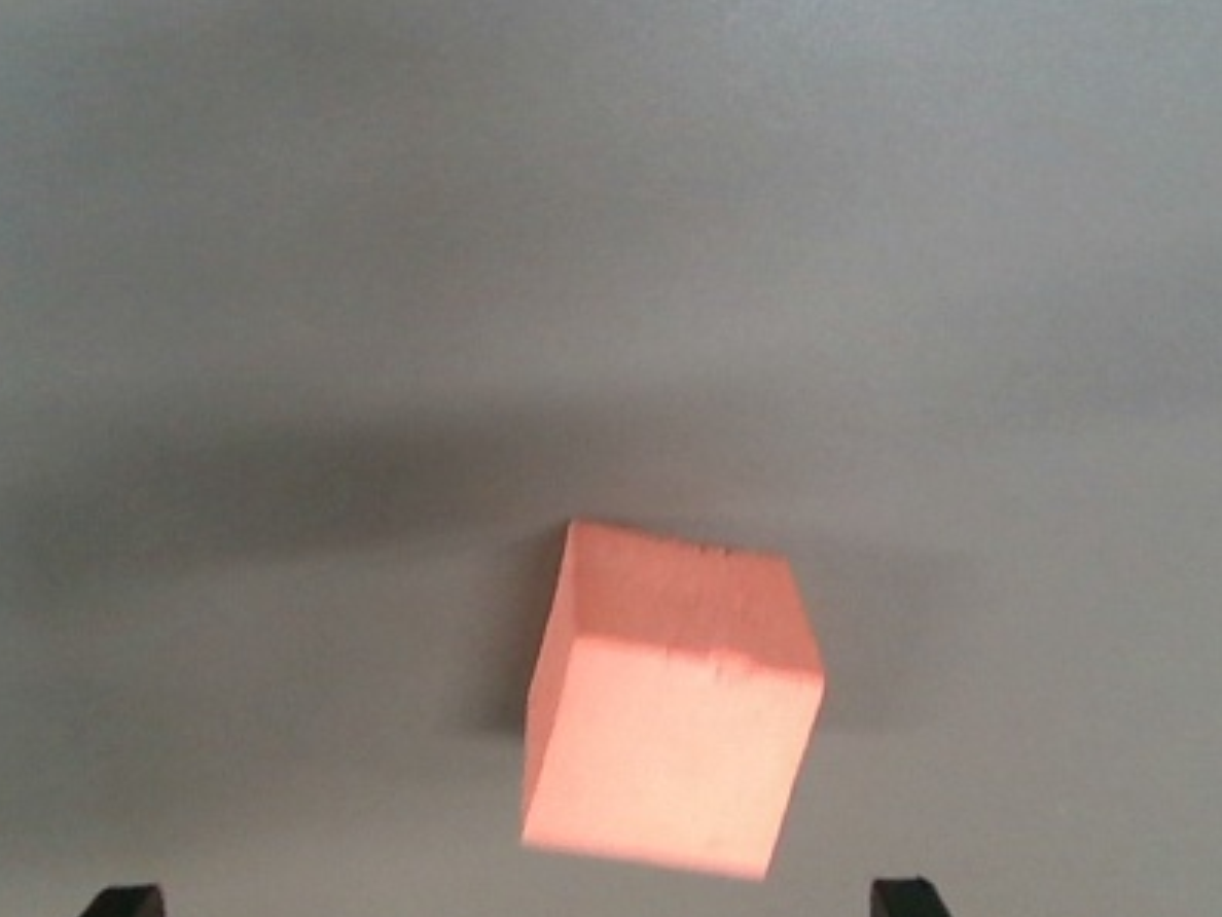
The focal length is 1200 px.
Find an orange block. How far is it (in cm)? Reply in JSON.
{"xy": [674, 702], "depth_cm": 27.8}
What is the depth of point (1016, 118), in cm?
28.3
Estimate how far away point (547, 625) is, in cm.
32.6
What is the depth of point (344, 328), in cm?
30.1
